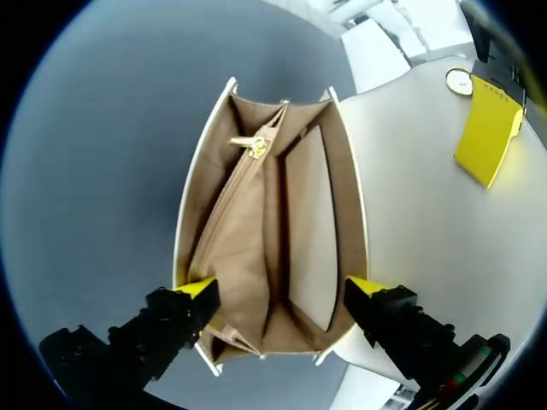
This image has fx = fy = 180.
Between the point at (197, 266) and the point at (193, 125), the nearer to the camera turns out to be the point at (197, 266).
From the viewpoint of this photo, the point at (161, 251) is 142 mm away.
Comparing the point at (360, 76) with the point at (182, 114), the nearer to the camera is the point at (182, 114).
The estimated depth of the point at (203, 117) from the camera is 165 mm.
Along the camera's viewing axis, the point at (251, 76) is 196 mm out.
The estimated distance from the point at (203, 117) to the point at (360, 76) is 407 mm.
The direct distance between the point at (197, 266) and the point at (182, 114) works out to 159 mm.
